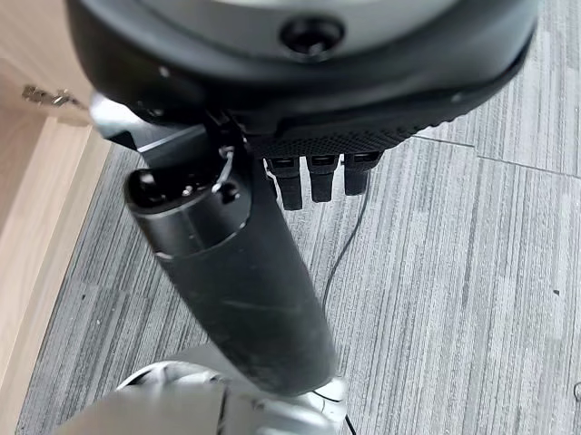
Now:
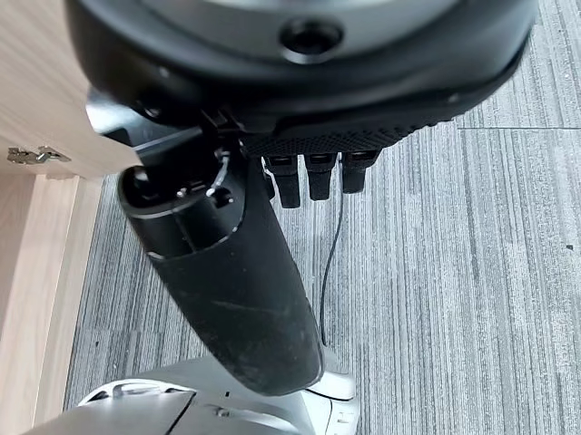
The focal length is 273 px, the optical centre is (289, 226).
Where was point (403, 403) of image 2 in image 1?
[371, 407]
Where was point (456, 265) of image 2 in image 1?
[447, 288]
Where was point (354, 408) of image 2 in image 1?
[343, 409]
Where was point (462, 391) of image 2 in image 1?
[428, 406]
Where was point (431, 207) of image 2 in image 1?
[436, 227]
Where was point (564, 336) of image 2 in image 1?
[532, 374]
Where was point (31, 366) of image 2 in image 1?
[13, 308]
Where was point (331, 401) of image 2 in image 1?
[324, 401]
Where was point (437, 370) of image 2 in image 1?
[409, 382]
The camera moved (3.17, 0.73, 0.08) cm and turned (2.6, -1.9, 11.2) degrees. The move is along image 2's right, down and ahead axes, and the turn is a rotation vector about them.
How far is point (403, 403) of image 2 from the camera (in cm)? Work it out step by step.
Match in image 1: (371, 407)
Lens distortion: small
Corrected for the turn = (371, 407) rotated by (-2.6, 1.9, -11.2) degrees = (420, 406)
Shift in x = 420 - 403 = 17 px
Pixels from centre = 420 - 289 = 131 px
Depth = (focal length * move right - pixels from centre * move ahead) / shift = (273 * 3.17 - 131 * 0.08) / 17 = (865.41 - 10.48) / 17 = 854.93 / 17 = 50.3 cm
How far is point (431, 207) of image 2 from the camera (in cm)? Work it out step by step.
Match in image 1: (436, 227)
Lens distortion: small
Corrected for the turn = (436, 227) rotated by (-2.6, 1.9, -11.2) degrees = (446, 209)
Shift in x = 446 - 431 = 15 px
Pixels from centre = 446 - 289 = 157 px
Depth = (focal length * move right - pixels from centre * move ahead) / shift = (273 * 3.17 - 157 * 0.08) / 15 = (865.41 - 12.56) / 15 = 852.85 / 15 = 56.9 cm
